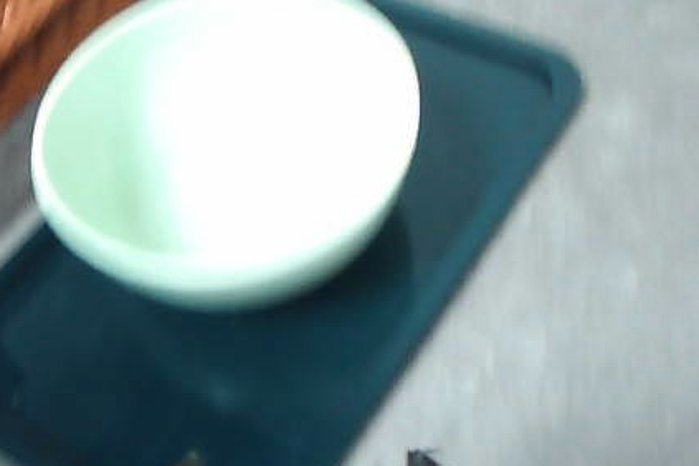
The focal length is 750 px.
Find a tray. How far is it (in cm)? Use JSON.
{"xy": [91, 382], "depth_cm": 27.9}
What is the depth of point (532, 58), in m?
0.323
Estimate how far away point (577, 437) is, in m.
0.251
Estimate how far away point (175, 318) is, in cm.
28.9
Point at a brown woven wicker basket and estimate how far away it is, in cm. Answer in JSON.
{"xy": [7, 40], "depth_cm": 29.8}
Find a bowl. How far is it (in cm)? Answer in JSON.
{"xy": [227, 131], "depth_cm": 31.1}
